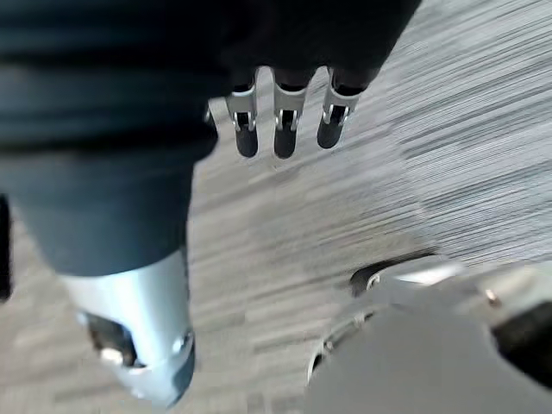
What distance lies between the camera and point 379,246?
0.560 meters

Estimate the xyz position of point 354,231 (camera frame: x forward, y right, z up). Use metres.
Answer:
(0.580, 0.190, -0.032)

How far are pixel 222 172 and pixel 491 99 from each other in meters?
0.615

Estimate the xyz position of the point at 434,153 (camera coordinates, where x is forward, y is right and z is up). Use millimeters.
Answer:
(542, 344, 133)

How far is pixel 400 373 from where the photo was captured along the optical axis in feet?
0.508

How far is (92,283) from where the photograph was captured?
66 millimetres

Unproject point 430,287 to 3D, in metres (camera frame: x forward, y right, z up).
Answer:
(0.209, 0.130, -0.057)

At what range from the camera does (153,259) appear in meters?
0.068

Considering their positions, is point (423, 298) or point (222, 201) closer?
point (423, 298)

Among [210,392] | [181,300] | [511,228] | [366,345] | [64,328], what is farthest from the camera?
[64,328]

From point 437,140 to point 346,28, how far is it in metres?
0.593

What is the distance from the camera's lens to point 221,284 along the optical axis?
0.663 meters

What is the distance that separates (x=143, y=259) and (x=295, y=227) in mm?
567

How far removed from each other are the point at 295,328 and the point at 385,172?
15.73 inches

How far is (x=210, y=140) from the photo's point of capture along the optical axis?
61 mm

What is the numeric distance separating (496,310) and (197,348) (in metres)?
0.648

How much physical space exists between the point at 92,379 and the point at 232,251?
0.547 metres

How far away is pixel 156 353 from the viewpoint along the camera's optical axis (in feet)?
0.271

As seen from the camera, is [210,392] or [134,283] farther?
[210,392]

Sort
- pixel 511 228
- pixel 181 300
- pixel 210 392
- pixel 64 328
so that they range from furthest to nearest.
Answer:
pixel 64 328 → pixel 210 392 → pixel 511 228 → pixel 181 300

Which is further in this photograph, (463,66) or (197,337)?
(197,337)

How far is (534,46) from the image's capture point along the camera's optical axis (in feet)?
1.612

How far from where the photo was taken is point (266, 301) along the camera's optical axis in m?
0.619
